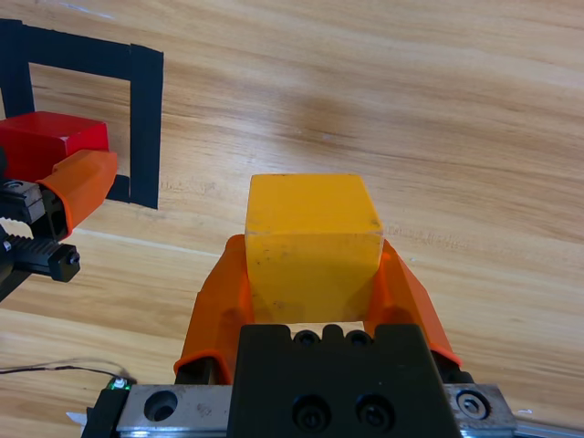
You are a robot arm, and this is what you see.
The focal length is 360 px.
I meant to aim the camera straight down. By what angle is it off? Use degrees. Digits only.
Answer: 24
